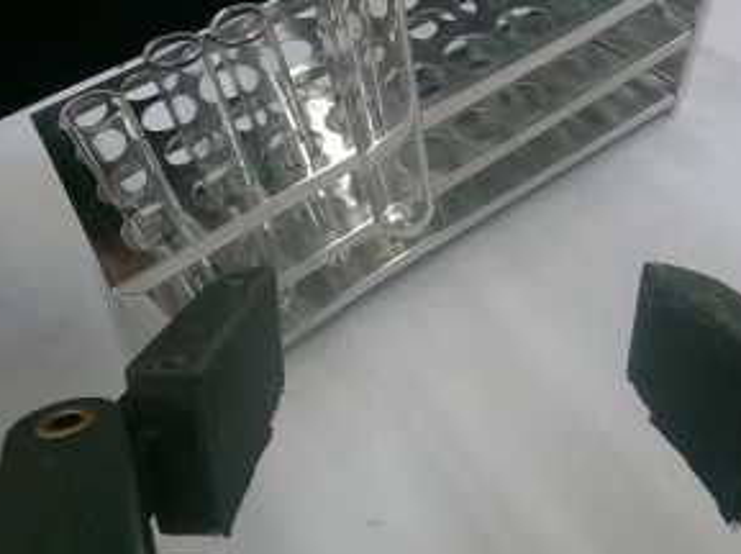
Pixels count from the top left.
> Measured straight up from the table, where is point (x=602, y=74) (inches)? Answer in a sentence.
Point (x=602, y=74) is 1.6 inches above the table.
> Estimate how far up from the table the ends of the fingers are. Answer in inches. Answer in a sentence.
The tool tip's height over the table is 3.3 inches.
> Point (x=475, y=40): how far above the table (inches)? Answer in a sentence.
Point (x=475, y=40) is 2.9 inches above the table.
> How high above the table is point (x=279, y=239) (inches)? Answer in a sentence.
Relative to the table, the height of point (x=279, y=239) is 1.8 inches.
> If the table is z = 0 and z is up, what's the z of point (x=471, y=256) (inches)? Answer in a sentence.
Point (x=471, y=256) is 0.0 inches above the table.
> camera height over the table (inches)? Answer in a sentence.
The camera is 7.1 inches above the table.
